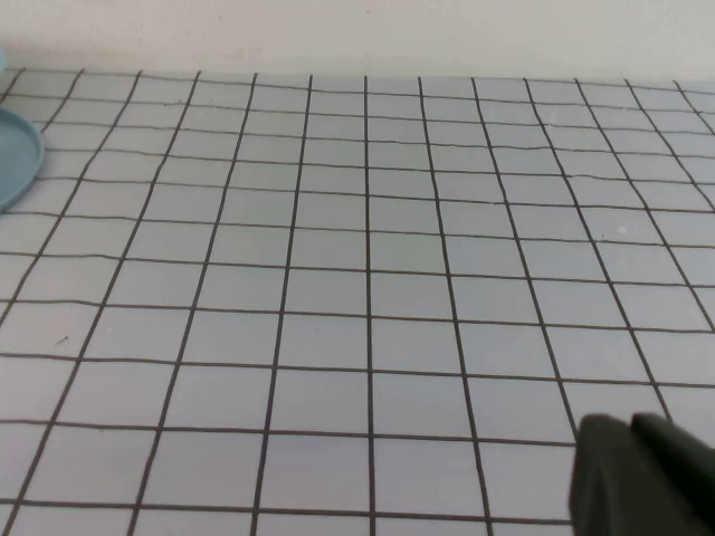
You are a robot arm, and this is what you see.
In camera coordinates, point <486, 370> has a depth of 0.323 meters.
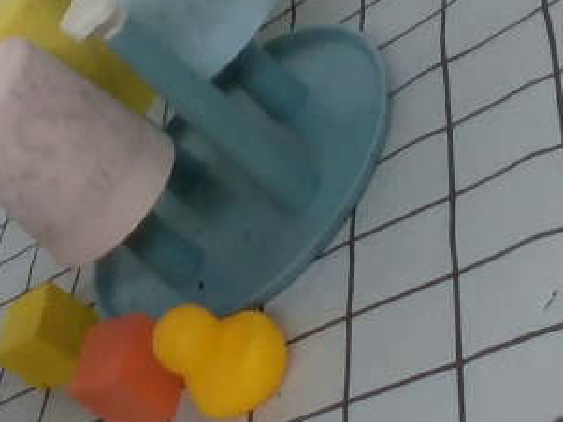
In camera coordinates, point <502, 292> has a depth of 0.370 meters.
